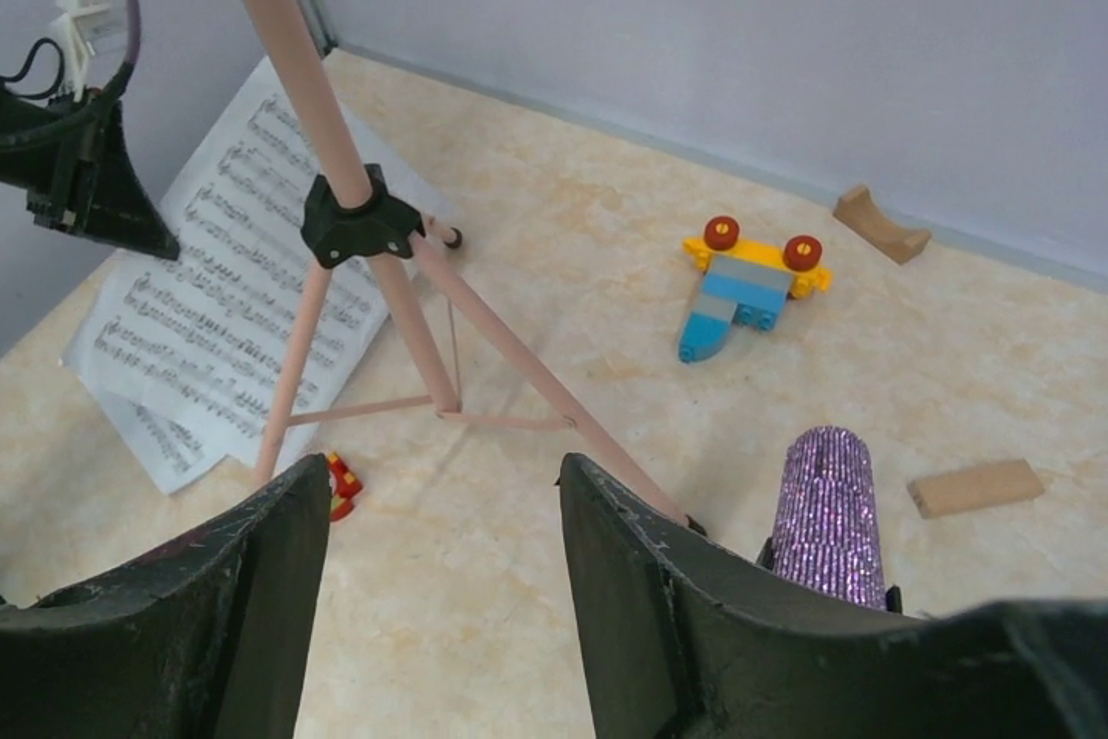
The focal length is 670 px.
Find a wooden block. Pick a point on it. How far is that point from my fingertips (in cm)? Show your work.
Where the fingertips would meet: pixel (444, 466), depth ~ 14.9 cm
Wooden block: pixel (997, 484), depth ~ 45.3 cm
Forward = object depth - fingertip depth = 45.3 - 14.9 = 30.4 cm
Right of the fingertips ~ 37.3 cm
Down from the fingertips ~ 5.6 cm
Straight-line distance = sqrt(forward**2 + right**2 + down**2) = sqrt(30.4**2 + 37.3**2 + 5.6**2) = 48.4 cm
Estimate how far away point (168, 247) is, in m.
0.52
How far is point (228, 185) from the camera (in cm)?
53.1
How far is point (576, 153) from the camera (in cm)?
70.6
